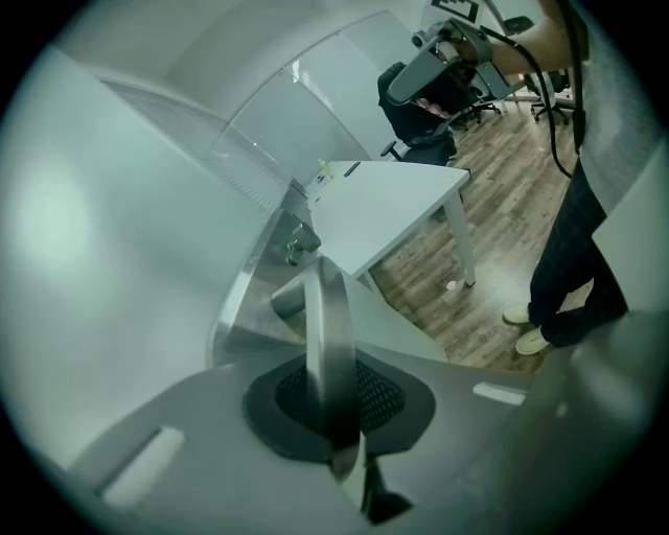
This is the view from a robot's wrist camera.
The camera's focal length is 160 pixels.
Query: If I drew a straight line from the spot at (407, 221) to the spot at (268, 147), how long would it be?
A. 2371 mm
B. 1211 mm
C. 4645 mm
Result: A
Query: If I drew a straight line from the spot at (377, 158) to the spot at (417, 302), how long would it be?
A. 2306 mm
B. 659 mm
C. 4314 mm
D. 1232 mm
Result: A
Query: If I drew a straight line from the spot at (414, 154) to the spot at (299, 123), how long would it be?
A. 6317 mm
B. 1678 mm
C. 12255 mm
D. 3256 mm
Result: B
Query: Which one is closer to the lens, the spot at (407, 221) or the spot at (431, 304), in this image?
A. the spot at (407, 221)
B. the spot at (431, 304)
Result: A
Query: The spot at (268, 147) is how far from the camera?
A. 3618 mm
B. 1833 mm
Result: B
